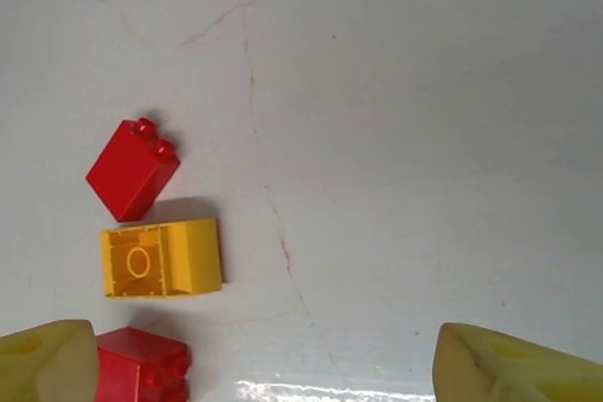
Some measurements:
The gripper backs away from the yellow lego at (171, 259) by moving to the right.
Considering only the image's vertical axis, the way the red lego at (144, 367) lies from the yellow lego at (171, 259) is down.
For the red lego at (144, 367) to line up with the gripper, a person would need to move it in this view to the right.
